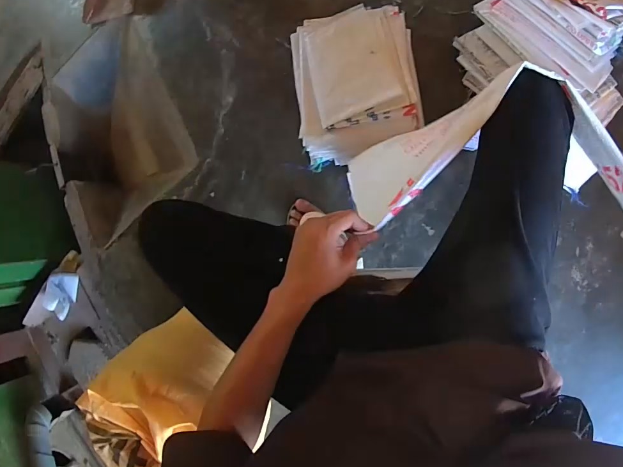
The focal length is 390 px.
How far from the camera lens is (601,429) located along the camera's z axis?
0.84 m

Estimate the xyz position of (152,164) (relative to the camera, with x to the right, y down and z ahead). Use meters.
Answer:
(-0.545, -0.213, 1.231)

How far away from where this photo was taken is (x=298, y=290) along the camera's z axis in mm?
465

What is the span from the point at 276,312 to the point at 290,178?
605 millimetres

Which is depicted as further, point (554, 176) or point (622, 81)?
point (622, 81)

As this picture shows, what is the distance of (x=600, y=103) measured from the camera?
726 millimetres

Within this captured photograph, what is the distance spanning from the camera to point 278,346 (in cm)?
45.7

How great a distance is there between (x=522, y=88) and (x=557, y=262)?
631 mm

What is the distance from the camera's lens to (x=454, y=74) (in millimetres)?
890

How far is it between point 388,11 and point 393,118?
28.0 cm

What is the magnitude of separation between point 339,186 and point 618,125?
2.577 ft

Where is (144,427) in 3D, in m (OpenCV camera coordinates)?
(-0.324, 0.348, 0.605)

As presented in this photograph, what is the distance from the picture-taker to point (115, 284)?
118.0cm

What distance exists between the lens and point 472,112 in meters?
0.46

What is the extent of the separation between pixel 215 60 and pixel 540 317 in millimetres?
1086

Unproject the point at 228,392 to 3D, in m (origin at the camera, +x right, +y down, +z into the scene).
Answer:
(-0.106, 0.186, 0.434)

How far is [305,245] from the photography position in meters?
0.48

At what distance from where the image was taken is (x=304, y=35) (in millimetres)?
924

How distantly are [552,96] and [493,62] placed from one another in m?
0.45
